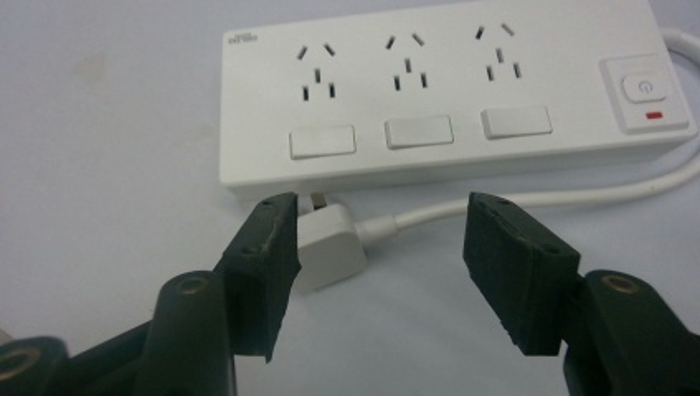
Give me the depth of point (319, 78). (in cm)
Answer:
17.4 cm
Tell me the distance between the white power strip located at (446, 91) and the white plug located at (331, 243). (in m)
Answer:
0.089 m
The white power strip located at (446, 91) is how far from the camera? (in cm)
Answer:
16.7 cm
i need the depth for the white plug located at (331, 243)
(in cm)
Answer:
14.4 cm
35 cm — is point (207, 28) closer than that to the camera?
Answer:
yes
